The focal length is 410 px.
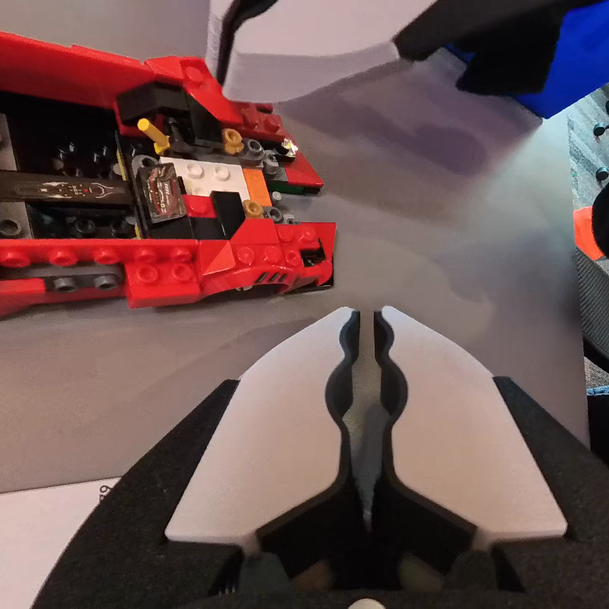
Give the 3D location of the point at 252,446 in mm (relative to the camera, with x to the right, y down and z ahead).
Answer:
(-9, 28, 79)

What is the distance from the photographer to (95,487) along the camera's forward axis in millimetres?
101

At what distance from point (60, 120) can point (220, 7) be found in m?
0.051

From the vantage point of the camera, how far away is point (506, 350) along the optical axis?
18.8 centimetres

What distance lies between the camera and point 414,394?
0.086 metres

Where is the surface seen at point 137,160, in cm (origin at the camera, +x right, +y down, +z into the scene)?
(-4.0, -3.5, 11.7)

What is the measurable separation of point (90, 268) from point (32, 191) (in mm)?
23

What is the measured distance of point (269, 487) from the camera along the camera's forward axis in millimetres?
70

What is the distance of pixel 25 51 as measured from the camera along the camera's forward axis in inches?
4.05

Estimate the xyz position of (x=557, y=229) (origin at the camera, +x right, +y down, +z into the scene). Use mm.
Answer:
(169, -49, 255)

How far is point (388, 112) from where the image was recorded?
0.684 ft

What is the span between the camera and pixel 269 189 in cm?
14.3

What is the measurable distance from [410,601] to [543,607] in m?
0.016

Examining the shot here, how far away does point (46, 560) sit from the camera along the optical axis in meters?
0.093

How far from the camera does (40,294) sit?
0.096 m
